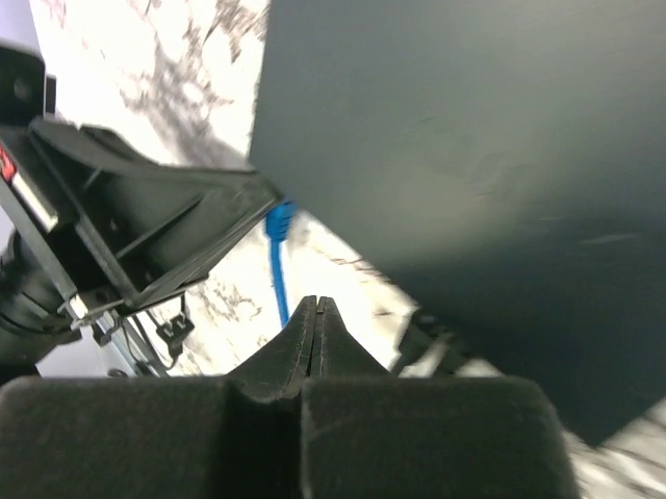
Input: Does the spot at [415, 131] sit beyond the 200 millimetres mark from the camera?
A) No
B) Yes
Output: A) No
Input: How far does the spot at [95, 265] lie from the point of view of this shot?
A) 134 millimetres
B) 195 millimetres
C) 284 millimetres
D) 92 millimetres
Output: B) 195 millimetres
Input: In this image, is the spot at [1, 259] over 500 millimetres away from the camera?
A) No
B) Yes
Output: A) No
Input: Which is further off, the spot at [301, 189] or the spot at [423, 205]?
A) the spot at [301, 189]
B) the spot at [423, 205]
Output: A) the spot at [301, 189]
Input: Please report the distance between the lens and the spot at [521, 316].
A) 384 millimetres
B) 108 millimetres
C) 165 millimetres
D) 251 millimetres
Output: B) 108 millimetres
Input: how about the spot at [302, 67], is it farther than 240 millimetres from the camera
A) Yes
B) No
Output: B) No
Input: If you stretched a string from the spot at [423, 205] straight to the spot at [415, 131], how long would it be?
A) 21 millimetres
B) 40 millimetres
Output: A) 21 millimetres
